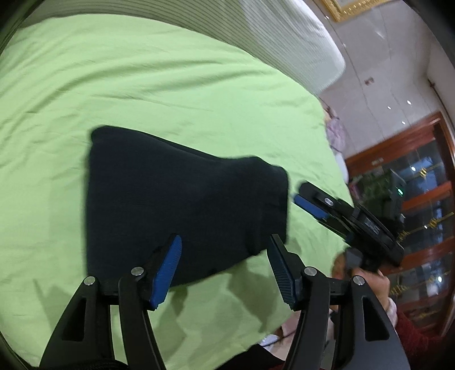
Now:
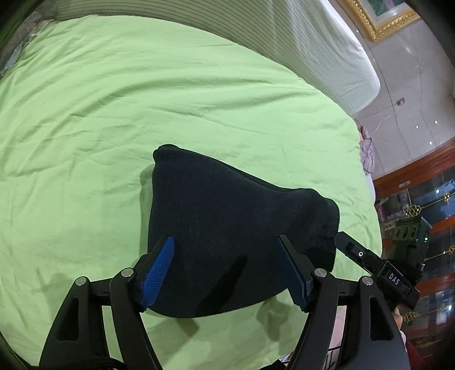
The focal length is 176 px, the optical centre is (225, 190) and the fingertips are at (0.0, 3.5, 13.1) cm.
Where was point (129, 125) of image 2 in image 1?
[74, 114]
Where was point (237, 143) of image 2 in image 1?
[182, 121]
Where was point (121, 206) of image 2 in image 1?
[66, 190]
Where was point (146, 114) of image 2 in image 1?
[89, 102]
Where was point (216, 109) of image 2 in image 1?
[159, 91]
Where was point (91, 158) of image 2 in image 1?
[41, 149]
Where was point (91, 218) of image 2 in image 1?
[42, 204]
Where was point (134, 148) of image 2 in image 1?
[78, 134]
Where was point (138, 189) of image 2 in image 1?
[80, 172]
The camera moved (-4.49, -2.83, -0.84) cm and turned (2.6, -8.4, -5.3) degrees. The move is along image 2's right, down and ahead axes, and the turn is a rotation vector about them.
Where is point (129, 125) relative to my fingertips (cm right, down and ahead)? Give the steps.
Same point in image 1: (74, 114)
Lens distortion: too large to triangulate
Estimated depth ≈ 20.0 cm
Right of the camera ≈ -13.0 cm
Down from the camera ≈ -8.8 cm
From the fingertips = (right, down, depth) - fingertips = (-13.0, -8.8, 20.0) - (0.0, 3.5, 13.1) = (-13.0, -12.3, 6.9) cm
Would closing now pinch that exact spot? no
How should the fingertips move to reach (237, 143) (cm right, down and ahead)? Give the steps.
Same point in image 1: (182, 121)
Lens distortion: too large to triangulate
Estimated depth ≈ 27.6 cm
Right of the camera ≈ 2.0 cm
Down from the camera ≈ -7.6 cm
From the fingertips = (right, down, depth) - fingertips = (2.0, -7.6, 27.6) - (0.0, 3.5, 13.1) = (2.0, -11.1, 14.5) cm
Would closing now pinch that exact spot? no
